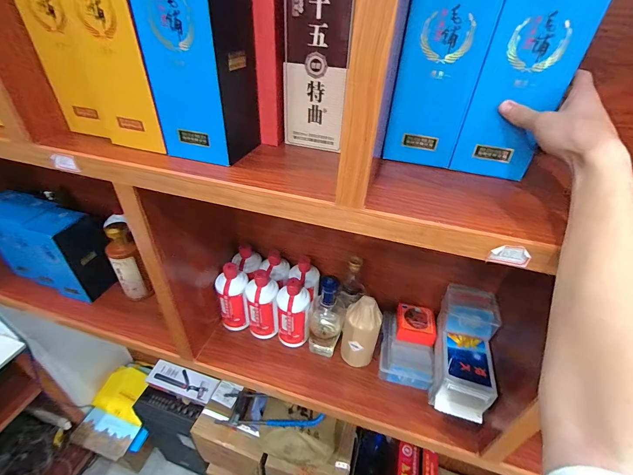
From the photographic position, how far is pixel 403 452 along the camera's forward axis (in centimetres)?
102.4

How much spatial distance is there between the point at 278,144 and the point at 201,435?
916 mm

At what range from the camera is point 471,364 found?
60.6cm

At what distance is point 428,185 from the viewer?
1.345ft

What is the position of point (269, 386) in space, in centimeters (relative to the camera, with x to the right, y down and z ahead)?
(-11.5, 36.1, 73.4)

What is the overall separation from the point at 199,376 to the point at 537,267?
48.60 inches

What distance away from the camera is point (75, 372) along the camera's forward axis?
1348 mm

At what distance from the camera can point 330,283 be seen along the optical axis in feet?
2.099

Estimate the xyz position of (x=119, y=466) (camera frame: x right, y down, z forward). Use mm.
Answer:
(-997, 1155, 1531)

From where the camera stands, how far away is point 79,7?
0.367m

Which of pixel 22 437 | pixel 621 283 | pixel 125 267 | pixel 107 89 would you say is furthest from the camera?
pixel 22 437

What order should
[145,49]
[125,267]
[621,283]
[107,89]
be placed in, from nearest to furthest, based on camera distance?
[621,283], [145,49], [107,89], [125,267]

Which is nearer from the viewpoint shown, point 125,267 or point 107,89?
point 107,89

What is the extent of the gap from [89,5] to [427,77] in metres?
0.413

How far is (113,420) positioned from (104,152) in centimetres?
153.7

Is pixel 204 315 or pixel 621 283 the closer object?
pixel 621 283

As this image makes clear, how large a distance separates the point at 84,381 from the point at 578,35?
6.439ft

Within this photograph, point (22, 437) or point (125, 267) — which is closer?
point (125, 267)

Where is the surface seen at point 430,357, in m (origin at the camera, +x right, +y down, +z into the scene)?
(0.263, 0.276, 0.699)

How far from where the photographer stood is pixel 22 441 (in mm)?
1483

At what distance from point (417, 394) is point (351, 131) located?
2.095ft

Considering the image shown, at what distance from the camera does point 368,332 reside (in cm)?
64.0

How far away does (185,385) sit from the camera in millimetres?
1197
